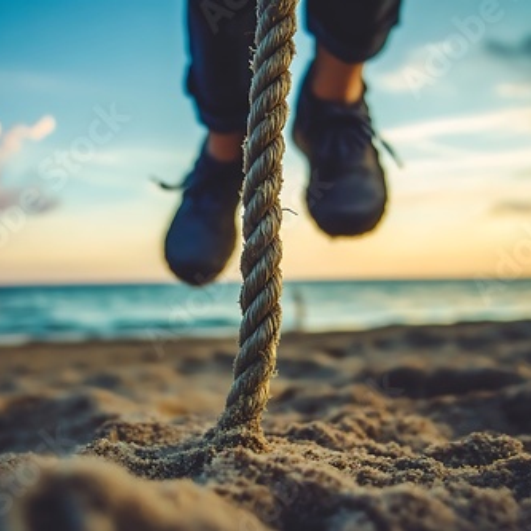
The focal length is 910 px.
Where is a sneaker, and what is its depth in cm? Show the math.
Pixel: (340, 163)
Opposite edges: (311, 70), (359, 233)
Size in pixels = √((359 - 311)² + (233 - 70)²) = 170 px
True size ≈ 22.0 cm
Depth = focal length × true size / size in pixels = 910 × 22.0 / 170 = 117.8 cm
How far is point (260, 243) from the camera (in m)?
0.87
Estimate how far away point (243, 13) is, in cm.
112.0
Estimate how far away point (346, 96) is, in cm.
125.6
